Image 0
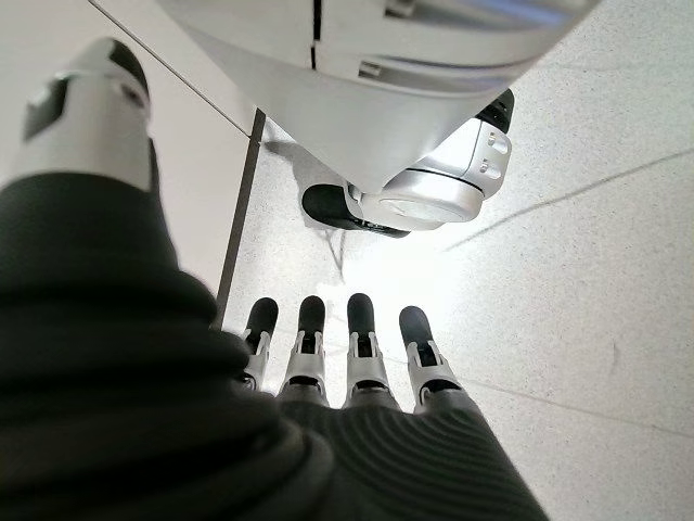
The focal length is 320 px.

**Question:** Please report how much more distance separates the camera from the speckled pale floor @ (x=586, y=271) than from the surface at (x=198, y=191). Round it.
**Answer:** The speckled pale floor @ (x=586, y=271) sits 10 centimeters further back.

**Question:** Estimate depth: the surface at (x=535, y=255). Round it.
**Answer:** About 50 centimeters from the camera.

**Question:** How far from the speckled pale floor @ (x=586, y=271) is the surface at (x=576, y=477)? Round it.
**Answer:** The distance is about 33 centimeters.

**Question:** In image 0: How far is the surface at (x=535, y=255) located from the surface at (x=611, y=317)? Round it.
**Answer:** Roughly 15 centimeters in a straight line.

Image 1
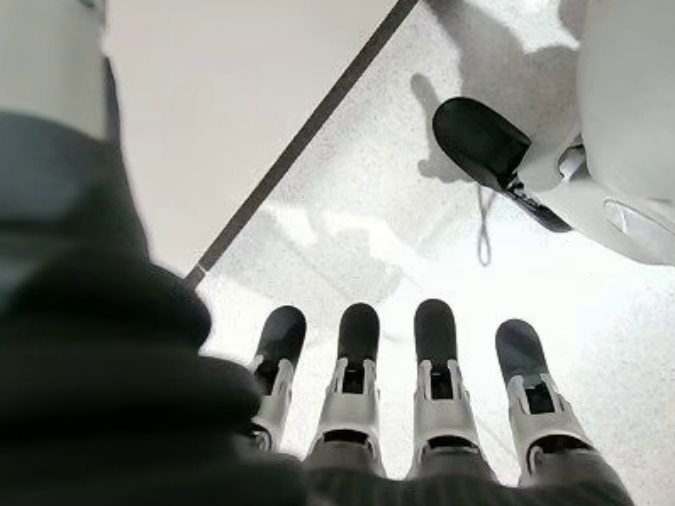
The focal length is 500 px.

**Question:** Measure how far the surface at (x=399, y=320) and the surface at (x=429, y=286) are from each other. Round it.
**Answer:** I get 5 centimeters.

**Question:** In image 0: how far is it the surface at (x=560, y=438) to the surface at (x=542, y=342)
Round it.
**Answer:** Approximately 15 centimeters.

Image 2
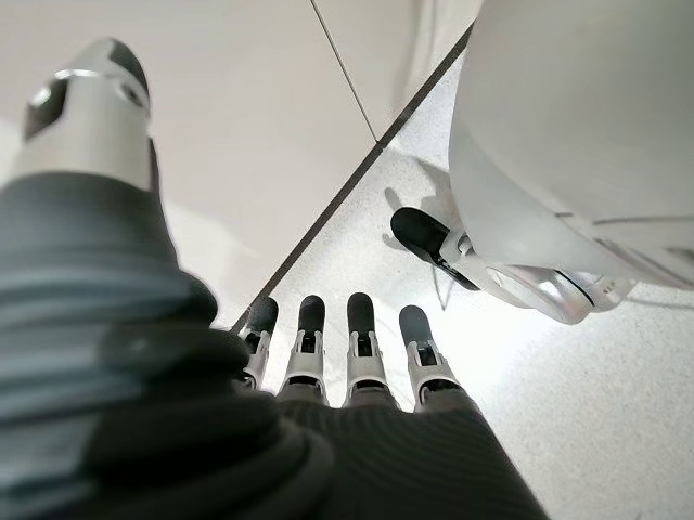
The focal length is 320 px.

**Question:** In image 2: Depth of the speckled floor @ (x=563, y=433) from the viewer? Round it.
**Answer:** I'd estimate 46 centimeters.

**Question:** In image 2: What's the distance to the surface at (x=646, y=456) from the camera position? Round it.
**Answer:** Looks like 43 centimeters.

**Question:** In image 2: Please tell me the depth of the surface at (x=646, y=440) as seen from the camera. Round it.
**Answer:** I'd say 43 centimeters.

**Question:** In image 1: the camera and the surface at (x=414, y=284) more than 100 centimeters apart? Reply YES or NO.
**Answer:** NO

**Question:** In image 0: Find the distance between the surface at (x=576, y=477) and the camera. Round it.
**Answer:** About 50 centimeters.

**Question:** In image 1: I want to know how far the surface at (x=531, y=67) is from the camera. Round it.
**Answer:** It's roughly 49 centimeters from the lens.

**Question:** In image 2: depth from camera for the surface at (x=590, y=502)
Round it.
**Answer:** Roughly 44 centimeters.

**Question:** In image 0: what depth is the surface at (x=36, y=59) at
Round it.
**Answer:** 19 centimeters, roughly.

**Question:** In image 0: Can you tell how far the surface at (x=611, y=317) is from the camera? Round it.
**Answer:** It's about 50 centimeters away.

